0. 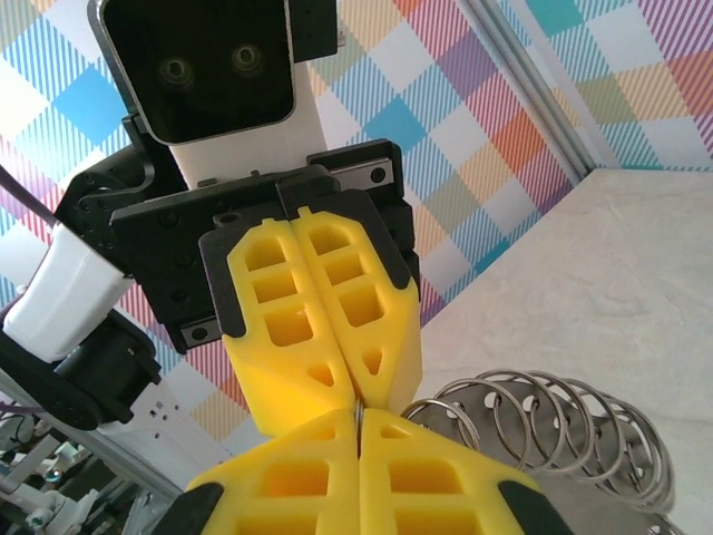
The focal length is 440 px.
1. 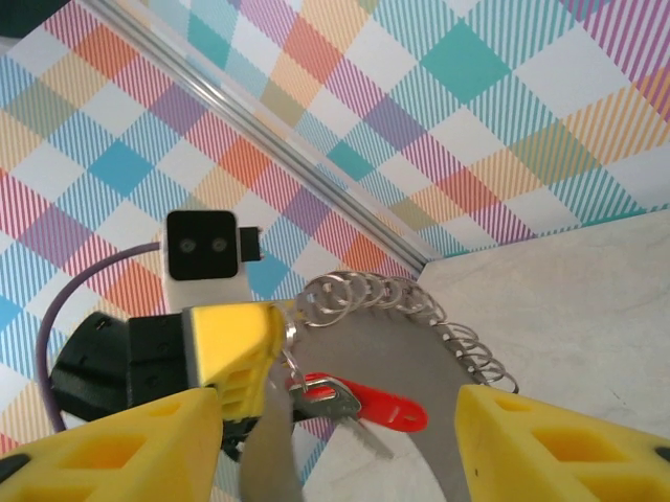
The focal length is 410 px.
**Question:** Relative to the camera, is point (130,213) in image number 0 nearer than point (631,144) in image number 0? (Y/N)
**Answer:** Y

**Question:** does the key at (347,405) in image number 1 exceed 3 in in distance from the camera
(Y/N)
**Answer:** Y

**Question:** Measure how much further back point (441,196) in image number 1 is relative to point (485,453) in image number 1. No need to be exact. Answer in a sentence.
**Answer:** The extra depth of point (441,196) in image number 1 over point (485,453) in image number 1 is 27 in.

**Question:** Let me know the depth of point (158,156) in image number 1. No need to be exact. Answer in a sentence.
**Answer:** Point (158,156) in image number 1 appears at a camera distance of 33 in.

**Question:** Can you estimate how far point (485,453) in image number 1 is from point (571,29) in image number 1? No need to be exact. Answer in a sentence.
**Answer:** A straight line from point (571,29) in image number 1 to point (485,453) in image number 1 would be 19 in long.

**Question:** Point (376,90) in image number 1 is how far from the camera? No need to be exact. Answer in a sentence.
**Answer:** Point (376,90) in image number 1 appears at a camera distance of 25 in.

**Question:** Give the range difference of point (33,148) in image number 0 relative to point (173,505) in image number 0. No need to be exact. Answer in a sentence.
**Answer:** The camera's distance to point (33,148) in image number 0 is greater than its distance to point (173,505) in image number 0 by 24 in.

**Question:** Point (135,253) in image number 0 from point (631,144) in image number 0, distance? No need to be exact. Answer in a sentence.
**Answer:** Going straight from point (135,253) in image number 0 to point (631,144) in image number 0 covers 32 in.

